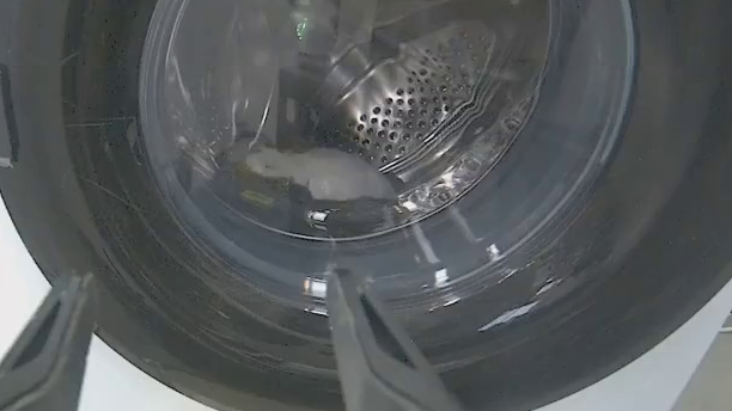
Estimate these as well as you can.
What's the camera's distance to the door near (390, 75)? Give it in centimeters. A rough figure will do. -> It's 43 cm away.
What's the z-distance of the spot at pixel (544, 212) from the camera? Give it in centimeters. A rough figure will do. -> About 46 cm from the camera.
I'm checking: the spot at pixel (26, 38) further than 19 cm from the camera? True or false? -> true
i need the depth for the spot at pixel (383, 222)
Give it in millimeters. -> Maybe 481 mm.
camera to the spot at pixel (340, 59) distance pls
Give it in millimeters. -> 420 mm from the camera.
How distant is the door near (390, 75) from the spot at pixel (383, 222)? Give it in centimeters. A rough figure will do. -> Roughly 12 cm in a straight line.
